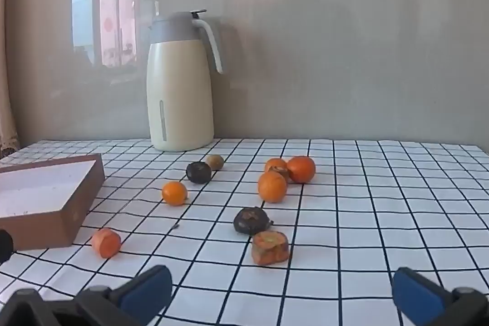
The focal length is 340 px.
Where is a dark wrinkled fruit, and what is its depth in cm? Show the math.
Pixel: (250, 219)
Opposite edges: (234, 227), (266, 214)
Size in the image = √((266 - 234)² + (227 - 214)²) = 35 px
Actual size ≈ 3.8 cm
Distance = focal length × actual size / size in the image = 340 × 3.8 / 35 = 36.9 cm
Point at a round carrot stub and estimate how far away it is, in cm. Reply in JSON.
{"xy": [106, 242], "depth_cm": 31.6}
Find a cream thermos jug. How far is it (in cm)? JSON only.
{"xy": [177, 72], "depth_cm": 58.7}
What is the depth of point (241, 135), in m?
0.74
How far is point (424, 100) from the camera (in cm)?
66.7
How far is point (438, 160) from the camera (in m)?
0.60
